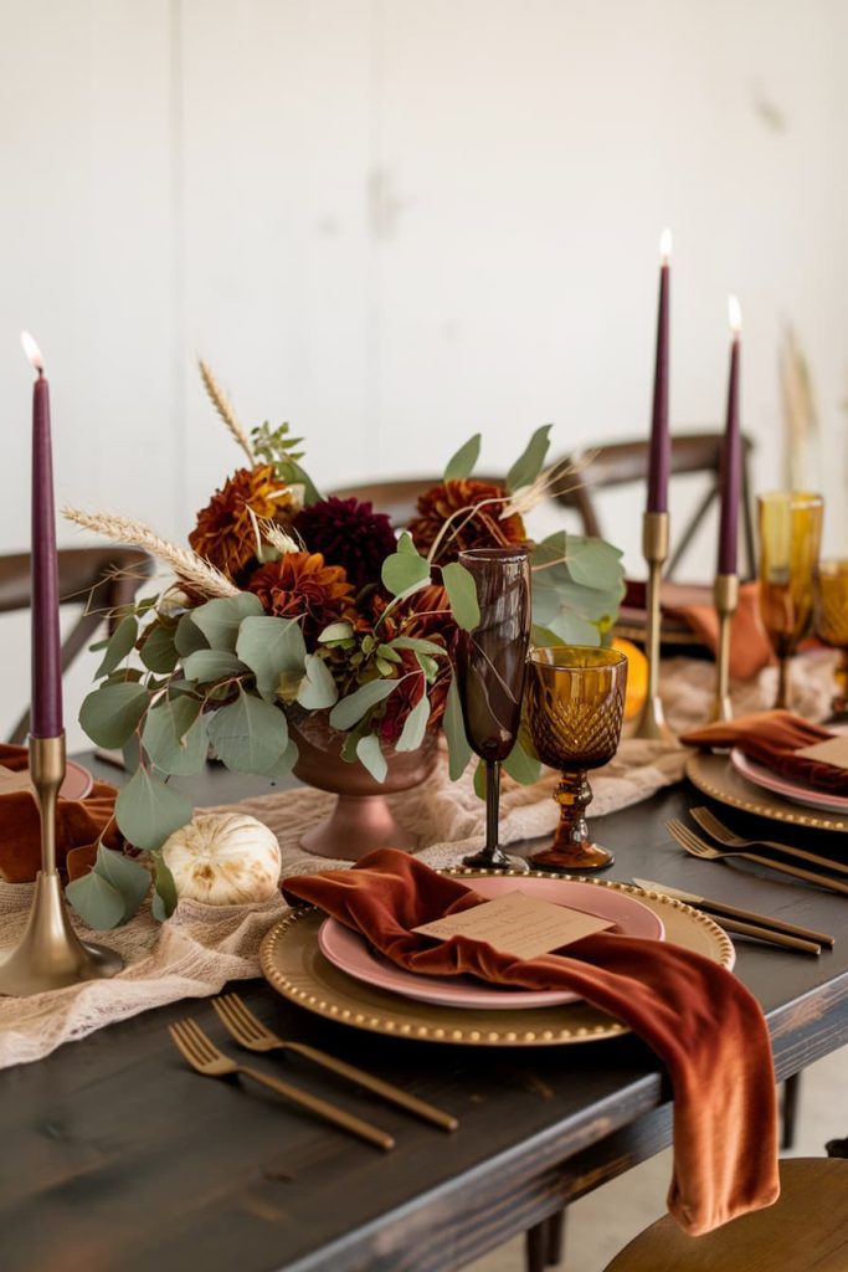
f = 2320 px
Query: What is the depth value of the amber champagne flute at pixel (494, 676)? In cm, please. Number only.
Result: 183.2
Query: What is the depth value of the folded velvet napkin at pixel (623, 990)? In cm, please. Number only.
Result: 154.6
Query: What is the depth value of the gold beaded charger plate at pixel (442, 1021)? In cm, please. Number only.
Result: 154.1
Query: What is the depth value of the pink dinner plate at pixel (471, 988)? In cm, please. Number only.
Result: 156.8
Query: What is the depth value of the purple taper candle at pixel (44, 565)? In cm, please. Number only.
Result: 158.8
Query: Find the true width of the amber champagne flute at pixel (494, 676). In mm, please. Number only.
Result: 50
